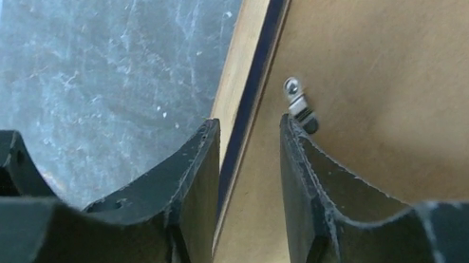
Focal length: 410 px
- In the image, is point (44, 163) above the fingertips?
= no
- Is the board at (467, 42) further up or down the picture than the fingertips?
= up
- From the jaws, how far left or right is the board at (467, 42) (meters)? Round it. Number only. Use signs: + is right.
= +0.06
